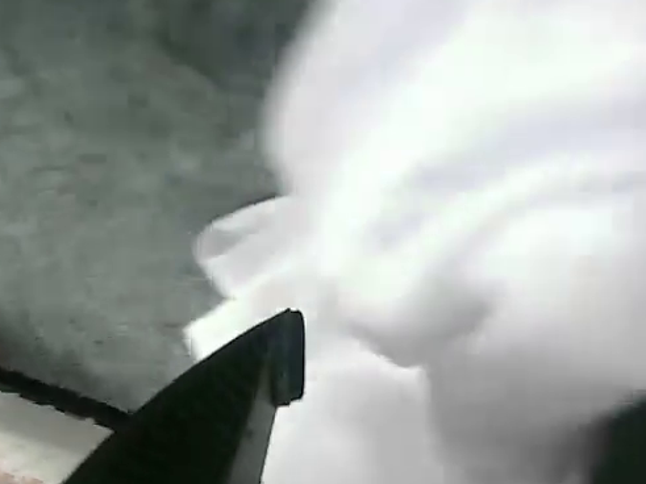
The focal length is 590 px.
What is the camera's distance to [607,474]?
3.31 inches

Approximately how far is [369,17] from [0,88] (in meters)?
0.084

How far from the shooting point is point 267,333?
4.84 inches

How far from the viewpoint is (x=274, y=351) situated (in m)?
0.119

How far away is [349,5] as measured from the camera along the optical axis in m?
0.100

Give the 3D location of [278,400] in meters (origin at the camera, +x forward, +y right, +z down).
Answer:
(0.119, -0.009, 0.031)

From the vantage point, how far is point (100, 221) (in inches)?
6.05

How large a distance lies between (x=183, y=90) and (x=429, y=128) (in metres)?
0.050

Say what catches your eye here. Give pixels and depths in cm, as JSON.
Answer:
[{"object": "white shirt", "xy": [508, 154], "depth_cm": 11.1}]

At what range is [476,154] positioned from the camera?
11.3cm

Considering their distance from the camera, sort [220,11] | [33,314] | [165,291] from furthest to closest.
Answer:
[33,314], [165,291], [220,11]

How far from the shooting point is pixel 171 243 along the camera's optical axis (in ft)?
0.500

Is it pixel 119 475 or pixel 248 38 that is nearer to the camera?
pixel 119 475

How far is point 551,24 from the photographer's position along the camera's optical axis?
3.74 inches

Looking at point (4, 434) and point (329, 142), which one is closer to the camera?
point (329, 142)

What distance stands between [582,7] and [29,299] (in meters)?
0.169

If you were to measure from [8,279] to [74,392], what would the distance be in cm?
5.9

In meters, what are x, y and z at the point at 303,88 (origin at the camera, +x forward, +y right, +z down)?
(0.113, -0.004, -0.029)
